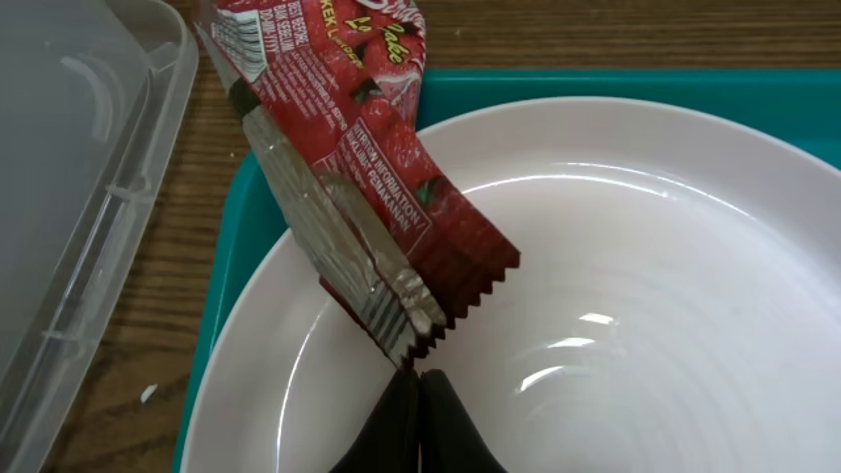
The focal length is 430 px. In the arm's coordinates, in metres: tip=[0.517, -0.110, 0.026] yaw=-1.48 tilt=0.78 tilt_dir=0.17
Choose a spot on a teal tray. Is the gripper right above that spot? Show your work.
Teal tray: at (783, 103)
Going straight down, the gripper lands at: (423, 386)
Gap right in the image ≈ 0.105 m
Gap up in the image ≈ 0.079 m
Image right, in the arm's axes = (cos(yaw), sin(yaw)) = (cos(-1.48), sin(-1.48)) = (0.091, -0.996)
Image up, in the arm's axes = (-sin(yaw), cos(yaw)) = (0.996, 0.091)
Move = gap right × image right + gap up × image up = 0.105 × (0.091, -0.996) + 0.079 × (0.996, 0.091) = (0.088, -0.097) m
New position = tip + move = (0.517, -0.110) + (0.088, -0.097) = (0.605, -0.207) m
Distance to move = √(0.088² + (-0.097)²) = 0.131 m
Lined up (within 0.02 m)? 0.131 ≥ 0.02, so no
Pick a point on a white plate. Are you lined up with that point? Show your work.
White plate: at (644, 360)
Going straight down, the gripper lands at: (423, 386)
Gap right in the image ≈ 0.059 m
Gap up in the image ≈ 0.007 m
Image right, in the arm's axes = (cos(yaw), sin(yaw)) = (cos(-1.48), sin(-1.48)) = (0.091, -0.996)
Image up, in the arm's axes = (-sin(yaw), cos(yaw)) = (0.996, 0.091)
Move = gap right × image right + gap up × image up = 0.059 × (0.091, -0.996) + 0.007 × (0.996, 0.091) = (0.012, -0.058) m
New position = tip + move = (0.517, -0.110) + (0.012, -0.058) = (0.529, -0.168) m
Distance to move = √(0.012² + (-0.058)²) = 0.059 m
Lined up (within 0.02 m)? 0.059 ≥ 0.02, so no
